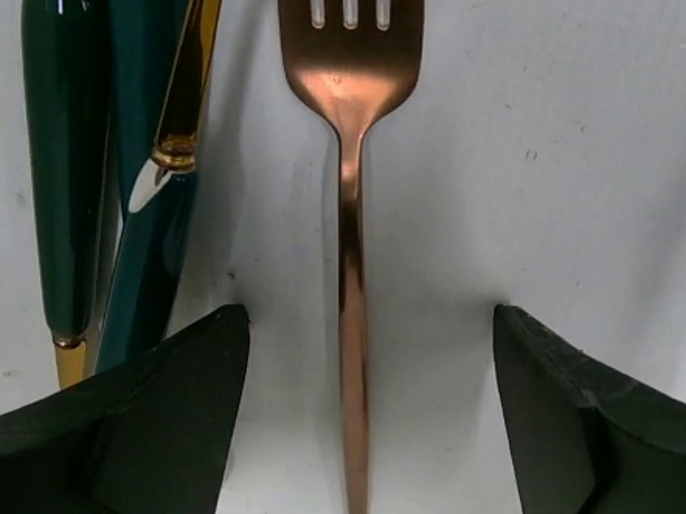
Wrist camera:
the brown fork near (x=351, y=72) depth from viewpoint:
11.3 cm
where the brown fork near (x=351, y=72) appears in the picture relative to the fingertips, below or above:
above
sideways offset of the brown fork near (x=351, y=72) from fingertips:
0.1 cm left
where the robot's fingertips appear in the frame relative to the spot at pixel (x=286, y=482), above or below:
above
